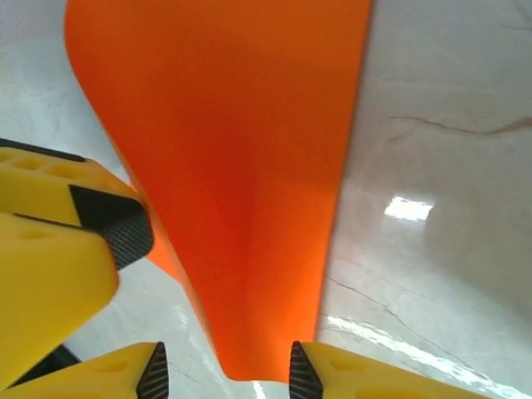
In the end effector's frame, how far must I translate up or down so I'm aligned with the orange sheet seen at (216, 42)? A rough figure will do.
6 cm up
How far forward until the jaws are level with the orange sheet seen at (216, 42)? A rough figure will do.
6 cm
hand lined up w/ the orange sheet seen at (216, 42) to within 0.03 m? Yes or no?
No
